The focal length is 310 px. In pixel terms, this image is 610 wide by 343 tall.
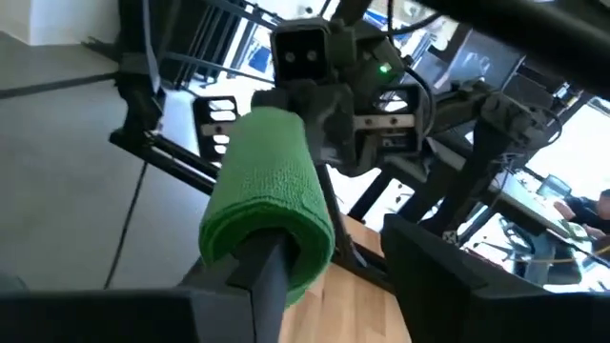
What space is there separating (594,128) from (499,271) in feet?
13.142

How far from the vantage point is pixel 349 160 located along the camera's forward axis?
9.71 inches

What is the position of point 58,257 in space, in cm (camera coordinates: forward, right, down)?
(107.7, -89.1, 30.1)

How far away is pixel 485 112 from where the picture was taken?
0.395 metres

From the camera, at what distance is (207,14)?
2.295m

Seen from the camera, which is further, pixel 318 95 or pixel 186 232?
pixel 186 232

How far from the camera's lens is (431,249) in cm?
7.6

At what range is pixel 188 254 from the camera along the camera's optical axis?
134.4 centimetres

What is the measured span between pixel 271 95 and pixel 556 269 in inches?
132.68

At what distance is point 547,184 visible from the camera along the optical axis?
9.763ft

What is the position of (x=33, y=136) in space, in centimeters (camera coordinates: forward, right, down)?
(144.7, -131.4, -17.0)

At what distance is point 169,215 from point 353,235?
3.588 ft

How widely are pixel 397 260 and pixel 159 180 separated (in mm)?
1739

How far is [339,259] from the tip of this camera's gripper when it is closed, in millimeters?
513

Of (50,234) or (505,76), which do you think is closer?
(505,76)

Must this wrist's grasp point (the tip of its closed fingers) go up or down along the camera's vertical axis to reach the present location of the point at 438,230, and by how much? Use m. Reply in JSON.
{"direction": "down", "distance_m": 0.082}

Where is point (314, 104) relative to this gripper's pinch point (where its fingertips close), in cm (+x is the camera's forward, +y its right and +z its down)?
(11.2, -0.8, -6.7)

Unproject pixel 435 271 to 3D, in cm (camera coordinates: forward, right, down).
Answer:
(7.0, 2.8, 2.2)

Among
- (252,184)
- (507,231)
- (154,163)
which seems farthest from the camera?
(507,231)

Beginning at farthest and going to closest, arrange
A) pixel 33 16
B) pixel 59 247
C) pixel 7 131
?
pixel 33 16 → pixel 7 131 → pixel 59 247

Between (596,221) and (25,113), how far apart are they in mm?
3868

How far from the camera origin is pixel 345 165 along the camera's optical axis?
0.822 ft

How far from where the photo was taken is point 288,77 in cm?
25.2

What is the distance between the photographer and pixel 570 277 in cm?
266.5

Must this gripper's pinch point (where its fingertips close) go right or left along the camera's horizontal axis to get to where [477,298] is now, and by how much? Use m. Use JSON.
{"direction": "right", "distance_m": 0.020}

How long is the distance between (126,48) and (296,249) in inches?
20.67

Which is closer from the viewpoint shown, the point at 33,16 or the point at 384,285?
the point at 384,285
